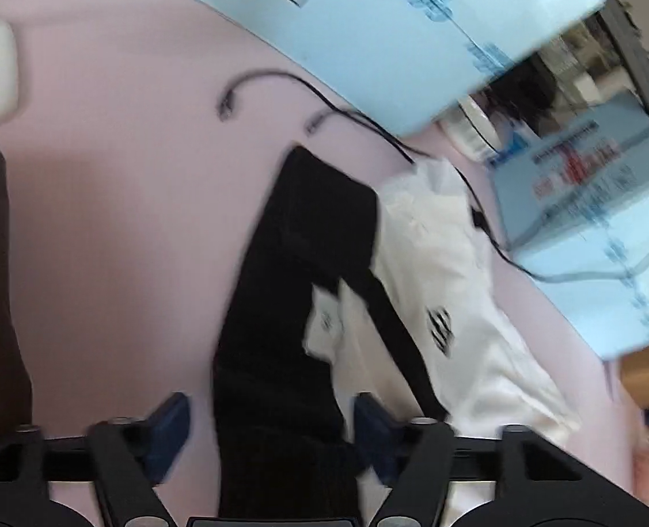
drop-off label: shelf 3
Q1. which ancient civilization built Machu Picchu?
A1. The Inca civilization built Machu Picchu.

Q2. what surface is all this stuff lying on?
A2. a pale pink tabletop

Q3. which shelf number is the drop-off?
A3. The drop-off is shelf 3.

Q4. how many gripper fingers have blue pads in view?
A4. Two gripper fingers with blue pads are in view.

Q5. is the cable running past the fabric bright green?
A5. no, it's black

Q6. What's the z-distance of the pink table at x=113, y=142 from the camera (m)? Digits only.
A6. 0.209

